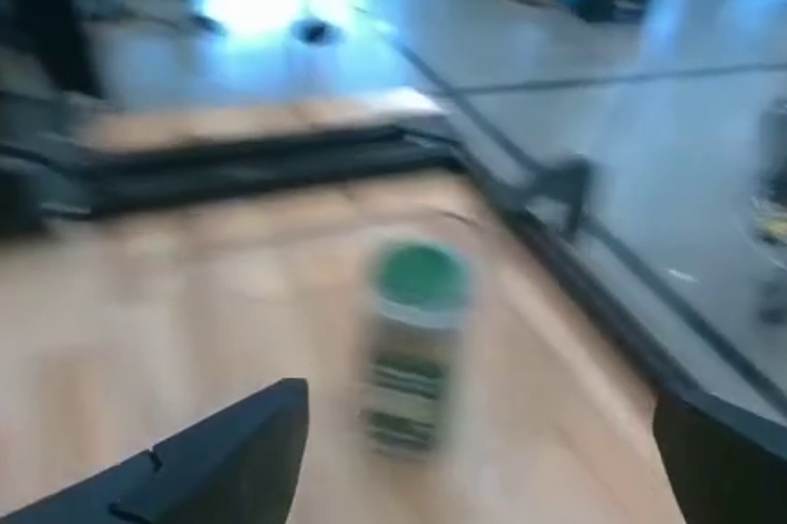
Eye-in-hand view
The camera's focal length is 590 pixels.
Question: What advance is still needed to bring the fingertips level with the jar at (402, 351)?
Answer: around 13 cm

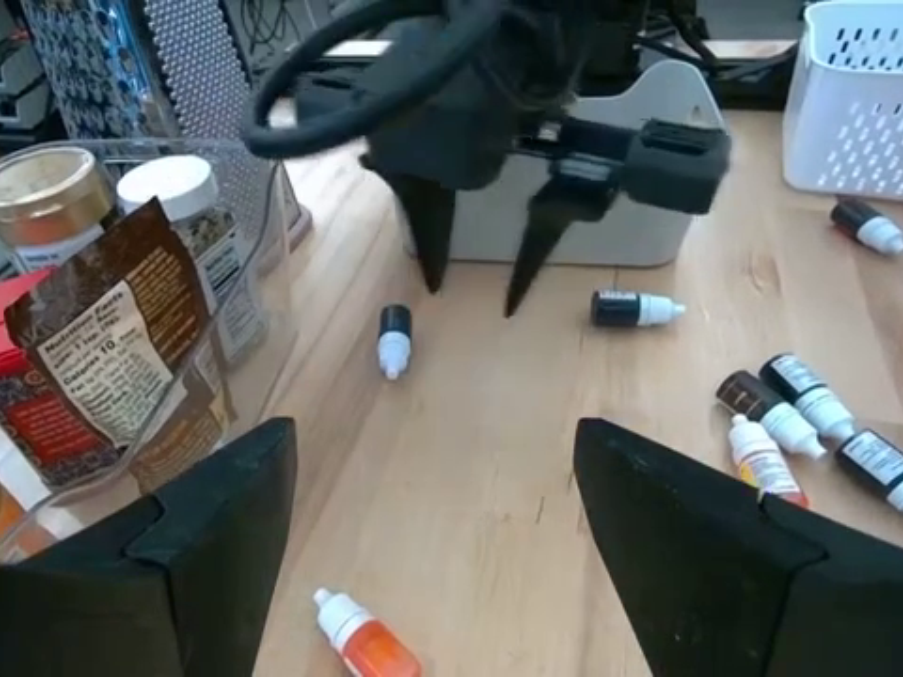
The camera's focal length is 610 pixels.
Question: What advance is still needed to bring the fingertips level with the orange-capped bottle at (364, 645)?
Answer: around 7 cm

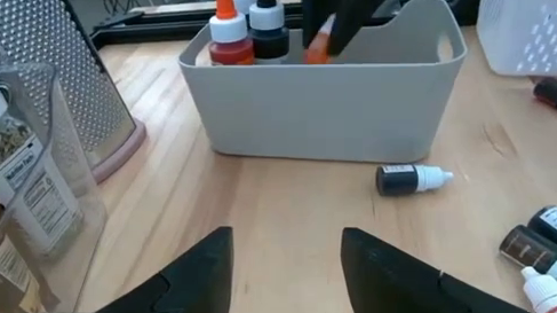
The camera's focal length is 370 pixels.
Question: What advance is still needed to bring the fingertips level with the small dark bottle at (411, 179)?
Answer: around 13 cm

